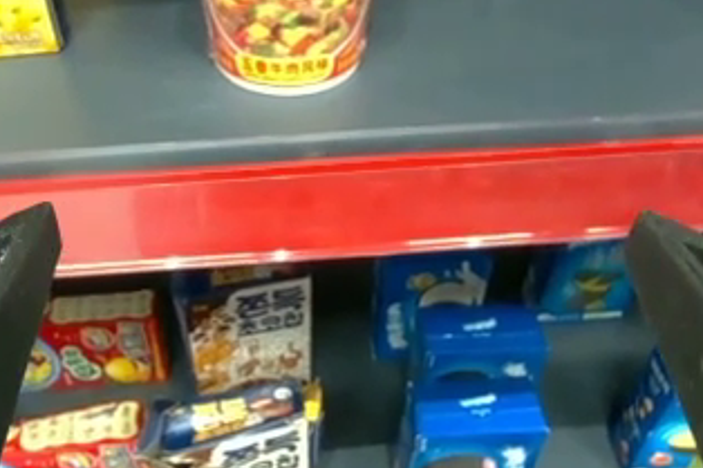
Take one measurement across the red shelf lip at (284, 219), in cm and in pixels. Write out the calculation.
Physical size ≈ 4.0 cm
Opposite edges: (280, 161), (287, 257)
Size in pixels = sqrt((287 - 280)^2 + (257 - 161)^2) = 96 px
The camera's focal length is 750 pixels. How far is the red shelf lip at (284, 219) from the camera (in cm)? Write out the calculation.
Depth = focal length * physical size / size in pixels = 750 * 4.0 / 96 = 31.2 cm
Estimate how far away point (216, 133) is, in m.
0.299
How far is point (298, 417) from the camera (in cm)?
50.6
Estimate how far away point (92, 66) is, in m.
0.338
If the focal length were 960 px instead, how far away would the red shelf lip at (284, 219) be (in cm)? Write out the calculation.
Depth = focal length * physical size / size in pixels = 960 * 4.0 / 96 = 40.0 cm
